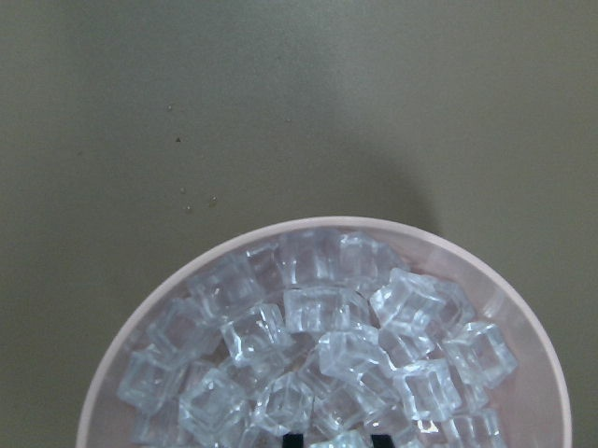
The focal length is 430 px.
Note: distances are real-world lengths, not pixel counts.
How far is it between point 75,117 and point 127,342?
14.4cm

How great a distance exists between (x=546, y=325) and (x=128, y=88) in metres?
0.299

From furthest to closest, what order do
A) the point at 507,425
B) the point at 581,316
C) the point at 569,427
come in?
1. the point at 581,316
2. the point at 507,425
3. the point at 569,427

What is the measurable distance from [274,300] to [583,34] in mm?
249

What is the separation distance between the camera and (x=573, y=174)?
274 mm

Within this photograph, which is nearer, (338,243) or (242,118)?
(338,243)

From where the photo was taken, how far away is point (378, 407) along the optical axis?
0.221 metres

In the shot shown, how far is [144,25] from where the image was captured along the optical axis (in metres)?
0.241

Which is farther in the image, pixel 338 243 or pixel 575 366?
pixel 575 366

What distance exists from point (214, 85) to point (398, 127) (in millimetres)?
111

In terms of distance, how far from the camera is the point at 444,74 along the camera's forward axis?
0.259m

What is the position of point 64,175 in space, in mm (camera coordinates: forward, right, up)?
(246, -134, 27)

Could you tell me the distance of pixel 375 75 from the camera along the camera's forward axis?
25.6 cm

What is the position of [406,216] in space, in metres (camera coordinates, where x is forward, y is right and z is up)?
(0.269, 0.067, 0.004)

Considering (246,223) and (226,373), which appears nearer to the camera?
(226,373)

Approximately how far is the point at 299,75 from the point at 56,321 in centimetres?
20.4

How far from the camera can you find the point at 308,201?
10.27 inches

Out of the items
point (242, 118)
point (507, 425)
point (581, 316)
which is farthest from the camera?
point (581, 316)

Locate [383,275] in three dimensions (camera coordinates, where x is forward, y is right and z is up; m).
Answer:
(0.201, 0.039, -0.025)

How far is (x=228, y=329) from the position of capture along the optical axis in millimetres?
199

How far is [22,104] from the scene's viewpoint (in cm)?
23.9

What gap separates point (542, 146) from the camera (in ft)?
0.886

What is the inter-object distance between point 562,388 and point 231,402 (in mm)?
148
